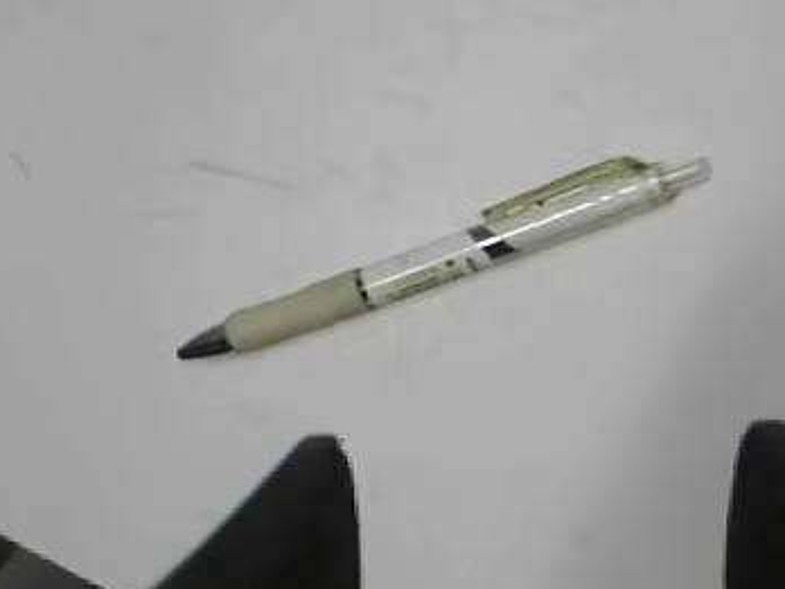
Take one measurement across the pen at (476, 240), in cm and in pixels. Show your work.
True size: about 14.3 cm
Opposite edges: (178, 349), (704, 158)
Size in pixels = sqrt((704 - 178)^2 + (349 - 158)^2) = 560 px
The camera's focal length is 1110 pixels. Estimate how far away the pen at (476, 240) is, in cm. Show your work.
Depth = focal length * true size / size in pixels = 1110 * 14.3 / 560 = 28.3 cm
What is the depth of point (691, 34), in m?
0.275
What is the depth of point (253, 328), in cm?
28.4
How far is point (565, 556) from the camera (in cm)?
28.9
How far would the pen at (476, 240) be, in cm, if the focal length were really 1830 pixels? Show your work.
Depth = focal length * true size / size in pixels = 1830 * 14.3 / 560 = 46.7 cm
